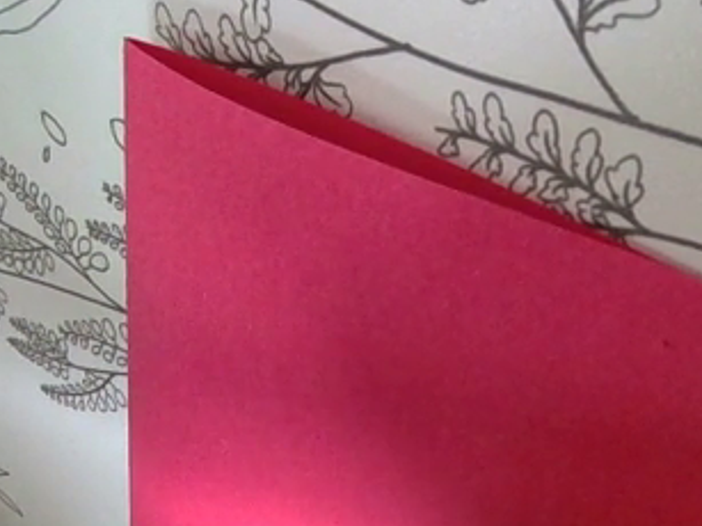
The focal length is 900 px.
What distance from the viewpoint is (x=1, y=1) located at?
108 mm

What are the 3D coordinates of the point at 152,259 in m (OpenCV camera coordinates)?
(-0.022, 0.000, 0.104)

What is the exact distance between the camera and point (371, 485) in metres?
0.093

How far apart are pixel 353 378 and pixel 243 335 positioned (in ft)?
0.048

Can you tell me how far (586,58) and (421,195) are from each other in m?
0.019

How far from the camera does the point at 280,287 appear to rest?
0.302 ft

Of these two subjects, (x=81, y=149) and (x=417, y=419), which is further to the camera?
(x=81, y=149)

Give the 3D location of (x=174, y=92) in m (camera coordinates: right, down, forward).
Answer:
(-0.017, -0.017, 0.093)

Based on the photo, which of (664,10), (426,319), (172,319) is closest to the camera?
(664,10)

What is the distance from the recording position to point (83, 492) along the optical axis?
13.4 centimetres

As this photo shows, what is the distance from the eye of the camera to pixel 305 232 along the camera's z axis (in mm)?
88

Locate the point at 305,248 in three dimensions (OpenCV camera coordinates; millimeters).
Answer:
(-4, -1, 88)

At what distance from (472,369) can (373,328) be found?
0.011 metres

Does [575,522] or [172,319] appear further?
[172,319]

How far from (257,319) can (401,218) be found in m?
0.023

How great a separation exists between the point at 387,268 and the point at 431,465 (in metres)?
0.020

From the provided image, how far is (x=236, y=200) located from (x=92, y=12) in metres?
0.025

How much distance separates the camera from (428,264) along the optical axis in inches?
3.13

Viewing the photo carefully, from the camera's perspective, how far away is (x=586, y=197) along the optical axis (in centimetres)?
6.9

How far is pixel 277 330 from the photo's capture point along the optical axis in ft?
0.310

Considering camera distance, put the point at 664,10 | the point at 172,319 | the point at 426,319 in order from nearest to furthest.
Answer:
the point at 664,10
the point at 426,319
the point at 172,319

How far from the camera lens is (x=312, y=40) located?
82 millimetres

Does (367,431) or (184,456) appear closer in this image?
(367,431)
